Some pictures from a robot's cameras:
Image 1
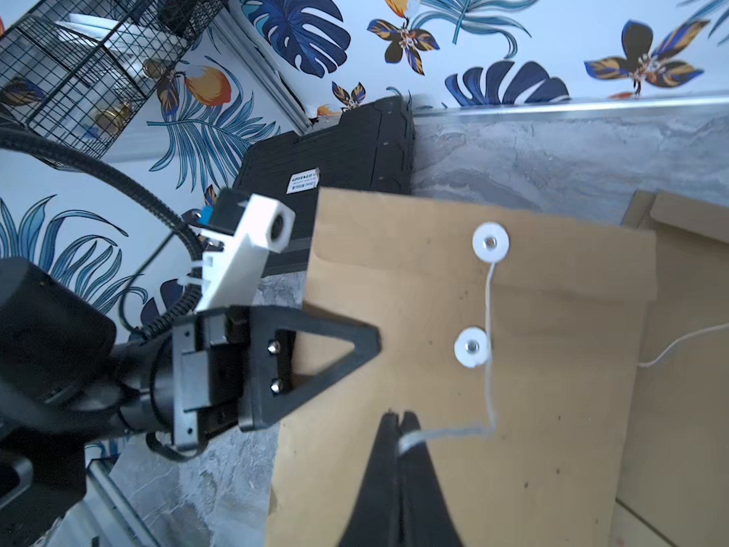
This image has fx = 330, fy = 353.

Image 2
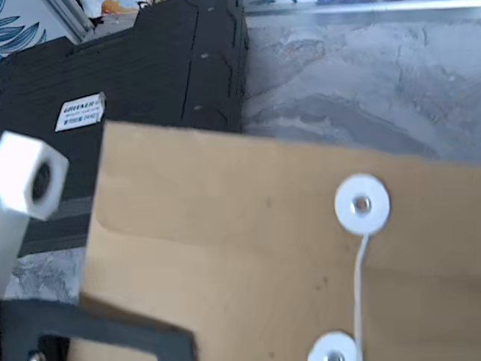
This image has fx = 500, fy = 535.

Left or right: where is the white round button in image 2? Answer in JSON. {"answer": "right"}
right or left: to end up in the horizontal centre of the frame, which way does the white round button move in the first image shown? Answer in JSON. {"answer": "left"}
